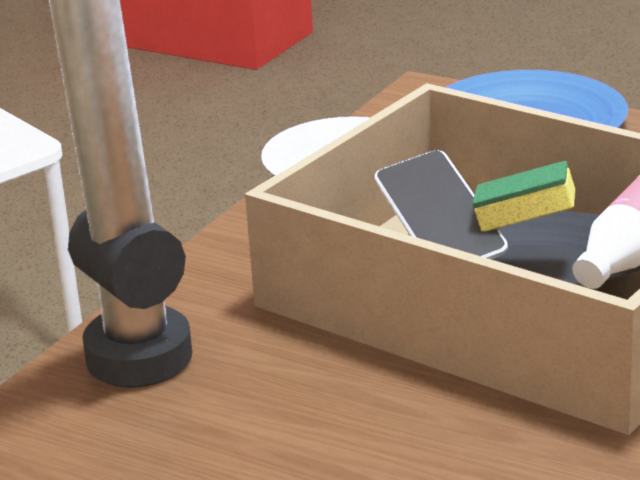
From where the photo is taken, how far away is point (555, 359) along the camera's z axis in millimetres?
1406

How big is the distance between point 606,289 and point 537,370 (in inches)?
8.05

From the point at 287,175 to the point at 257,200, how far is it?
0.169 feet

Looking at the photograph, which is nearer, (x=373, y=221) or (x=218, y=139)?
(x=373, y=221)

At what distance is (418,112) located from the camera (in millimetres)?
1741

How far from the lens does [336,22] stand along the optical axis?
477.9 cm

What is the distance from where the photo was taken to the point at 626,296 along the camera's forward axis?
158.3 centimetres

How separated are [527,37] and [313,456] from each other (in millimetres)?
3340

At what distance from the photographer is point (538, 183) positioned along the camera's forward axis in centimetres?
151.8

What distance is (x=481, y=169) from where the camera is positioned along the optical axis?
1.749 m

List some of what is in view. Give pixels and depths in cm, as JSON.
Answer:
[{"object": "phone", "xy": [437, 205], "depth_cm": 157.0}]

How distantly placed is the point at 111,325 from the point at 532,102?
2.304 feet

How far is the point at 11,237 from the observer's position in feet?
12.199

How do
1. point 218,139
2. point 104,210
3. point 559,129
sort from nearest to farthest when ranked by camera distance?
point 104,210 → point 559,129 → point 218,139

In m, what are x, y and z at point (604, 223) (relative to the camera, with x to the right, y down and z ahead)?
(0.248, -0.014, 1.469)

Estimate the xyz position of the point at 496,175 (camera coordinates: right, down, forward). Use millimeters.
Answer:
(183, -67, 1740)

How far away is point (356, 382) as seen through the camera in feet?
4.869

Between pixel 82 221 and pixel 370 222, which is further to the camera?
pixel 370 222
